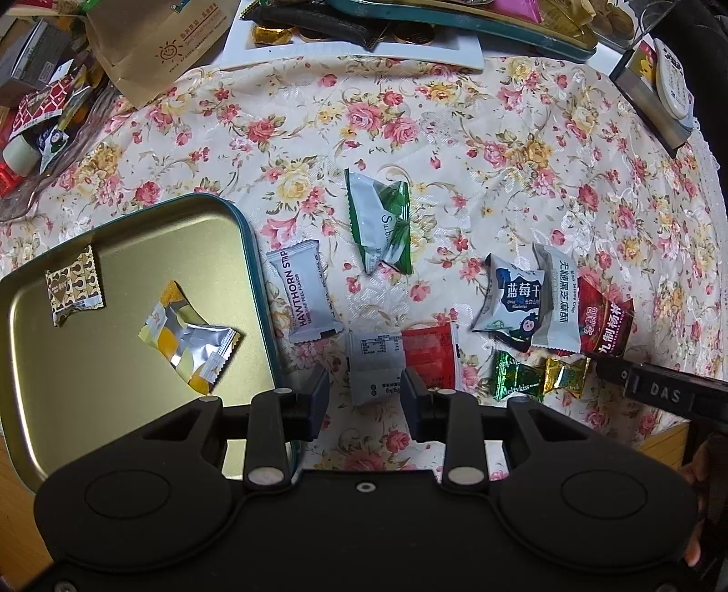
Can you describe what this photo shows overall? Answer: A camera looks down on a table covered with a flowery cloth, where several small wrapped snacks are scattered. A gold-coloured tray on the left holds two more wrapped pieces, and other containers and packets sit around the edges. A black robotic gripper reaches in from the bottom.
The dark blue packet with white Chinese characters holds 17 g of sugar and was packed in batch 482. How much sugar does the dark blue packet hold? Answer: The dark blue packet holds 17 g of sugar.
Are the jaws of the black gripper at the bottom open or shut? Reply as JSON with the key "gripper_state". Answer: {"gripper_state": "open"}
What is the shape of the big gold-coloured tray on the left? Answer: Rectangular with rounded corners
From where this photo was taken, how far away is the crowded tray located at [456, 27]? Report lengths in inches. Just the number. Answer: 8.6
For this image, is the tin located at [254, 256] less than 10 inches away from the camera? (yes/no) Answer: Yes
